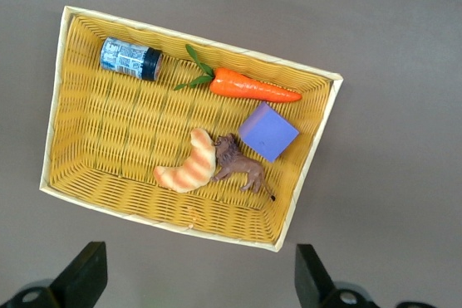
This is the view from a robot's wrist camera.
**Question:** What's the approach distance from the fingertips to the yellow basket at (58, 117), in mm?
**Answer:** Roughly 312 millimeters

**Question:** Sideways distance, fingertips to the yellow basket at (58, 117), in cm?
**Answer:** 23 centimeters to the left

